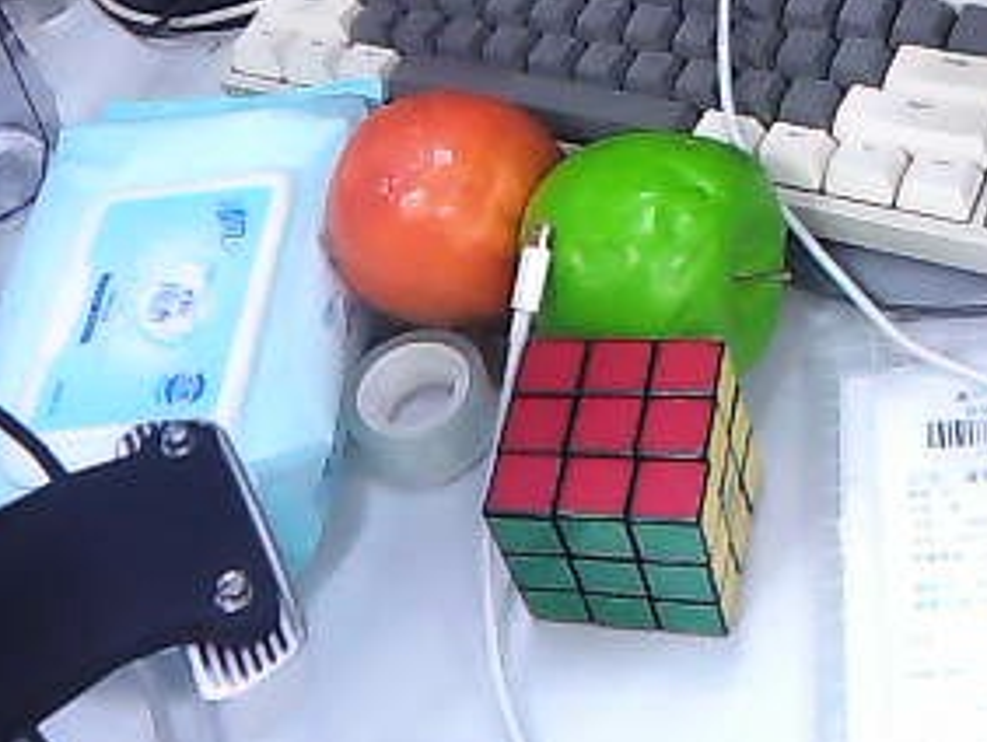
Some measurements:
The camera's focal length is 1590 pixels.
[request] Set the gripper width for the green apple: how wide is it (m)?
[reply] approx. 0.077 m
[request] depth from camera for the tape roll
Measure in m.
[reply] approx. 0.497 m
